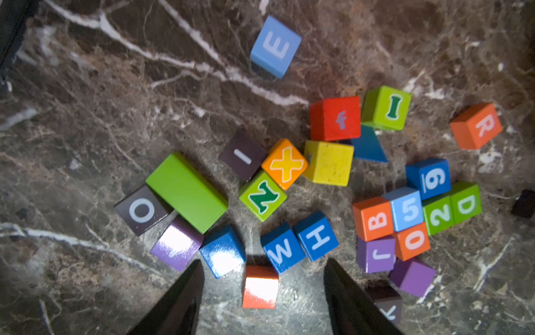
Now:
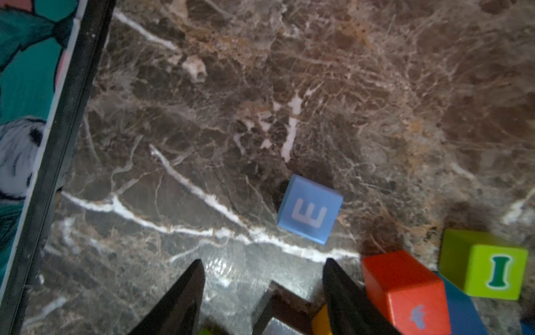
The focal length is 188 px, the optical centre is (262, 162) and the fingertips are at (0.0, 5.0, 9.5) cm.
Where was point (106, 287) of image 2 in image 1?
[84, 104]
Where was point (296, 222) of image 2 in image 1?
[266, 51]
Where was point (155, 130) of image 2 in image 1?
out of view
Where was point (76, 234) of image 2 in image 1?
[56, 45]
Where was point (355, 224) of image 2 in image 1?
[308, 77]
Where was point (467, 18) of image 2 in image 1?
out of view
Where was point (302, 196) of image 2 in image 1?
[272, 30]
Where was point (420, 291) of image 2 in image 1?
[344, 101]
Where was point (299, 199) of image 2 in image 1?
[269, 32]
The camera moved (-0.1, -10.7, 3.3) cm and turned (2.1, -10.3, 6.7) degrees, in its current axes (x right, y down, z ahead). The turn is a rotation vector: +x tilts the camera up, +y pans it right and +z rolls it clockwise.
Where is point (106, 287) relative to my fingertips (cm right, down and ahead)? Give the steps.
Same point in image 1: (84, 104)
Lens distortion: small, but non-square pixels can throw off triangulation
Depth ~ 13.6 cm
Right of the camera ~ -11.3 cm
Down from the camera ~ 8.4 cm
Offset = (right, down, depth) - fingertips = (-11.3, 8.4, 13.6) - (0.0, 5.0, 9.5) = (-11.3, 3.4, 4.1) cm
Is that point where the fingertips would close? no
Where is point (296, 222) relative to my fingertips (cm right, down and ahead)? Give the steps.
Same point in image 1: (266, 51)
Lens distortion: small, but non-square pixels can throw off triangulation
Depth ~ 11.0 cm
Right of the camera ~ 2.0 cm
Down from the camera ~ 3.3 cm
Offset = (right, down, depth) - fingertips = (2.0, 3.3, 11.0) - (0.0, 5.0, 9.5) = (2.0, -1.7, 1.5) cm
Is that point where the fingertips would close? no
